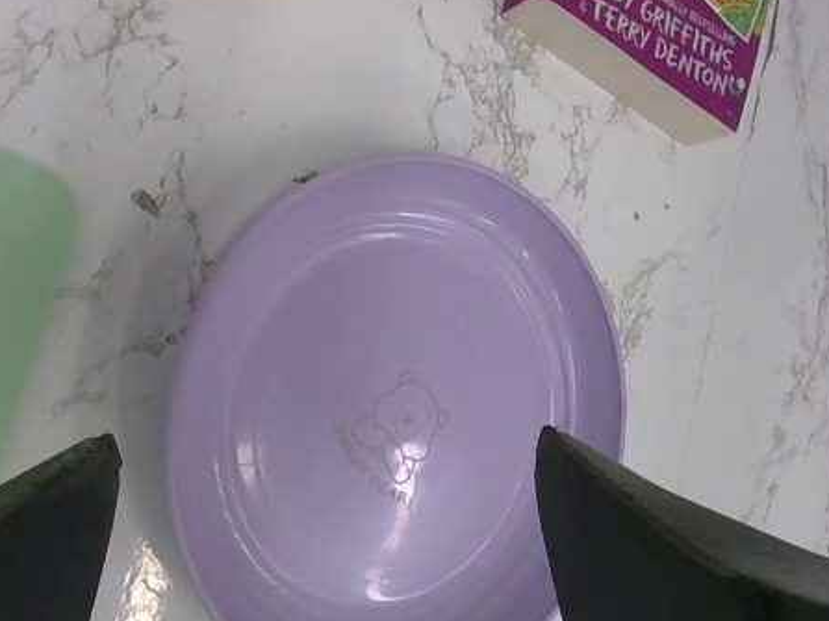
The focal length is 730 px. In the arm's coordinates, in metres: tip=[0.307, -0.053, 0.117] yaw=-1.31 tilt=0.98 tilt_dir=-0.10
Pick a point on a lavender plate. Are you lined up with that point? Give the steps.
Lavender plate: pixel (392, 332)
Spot straight below the gripper: (180, 422)
Error right in the picture ≈ 0.084 m
Error up in the picture ≈ 0.031 m
Picture right, in the arm's axes = (cos(yaw), sin(yaw)) = (cos(-1.31), sin(-1.31)) = (0.258, -0.966)
Picture up, in the arm's axes = (-sin(yaw), cos(yaw)) = (0.966, 0.258)
Move = error right * picture right + error up * picture up = 0.084 * (0.258, -0.966) + 0.031 * (0.966, 0.258) = (0.052, -0.073) m
Goal = tip + move = (0.307, -0.053) + (0.052, -0.073) = (0.359, -0.126) m
Distance to move = sqrt(0.052^2 + (-0.073)^2) = 0.090 m
Lined up (within 0.02 m)? 0.090 >= 0.02, so no
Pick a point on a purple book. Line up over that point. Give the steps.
Purple book: pixel (651, 2)
Spot straight below the gripper: (180, 422)
Error right in the picture ≈ 0.198 m
Error up in the picture ≈ 0.175 m
Picture right, in the arm's axes = (cos(yaw), sin(yaw)) = (cos(-1.31), sin(-1.31)) = (0.258, -0.966)
Picture up, in the arm's axes = (-sin(yaw), cos(yaw)) = (0.966, 0.258)
Move = error right * picture right + error up * picture up = 0.198 * (0.258, -0.966) + 0.175 * (0.966, 0.258) = (0.220, -0.146) m
Goal = tip + move = (0.307, -0.053) + (0.220, -0.146) = (0.527, -0.199) m
Distance to move = sqrt(0.220^2 + (-0.146)^2) = 0.264 m
Already lined up (within 0.02 m)? 0.264 >= 0.02, so no
